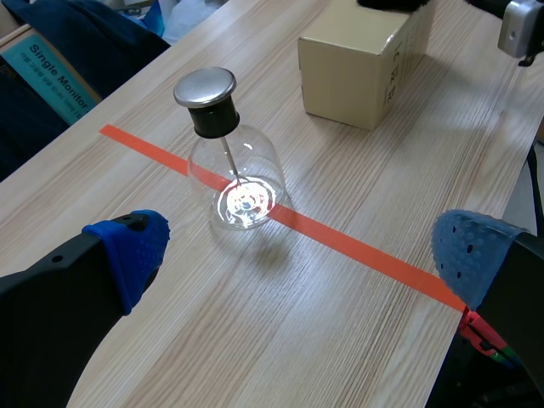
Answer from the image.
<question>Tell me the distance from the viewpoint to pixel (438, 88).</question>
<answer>0.428 m</answer>
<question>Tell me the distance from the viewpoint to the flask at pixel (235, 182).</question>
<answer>0.314 m</answer>
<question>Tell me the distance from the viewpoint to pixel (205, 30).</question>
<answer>0.630 m</answer>
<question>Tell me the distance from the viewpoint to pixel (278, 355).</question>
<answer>0.283 m</answer>
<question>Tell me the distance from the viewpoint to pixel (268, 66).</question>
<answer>0.524 m</answer>
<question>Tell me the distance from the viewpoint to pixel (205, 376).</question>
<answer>0.284 m</answer>
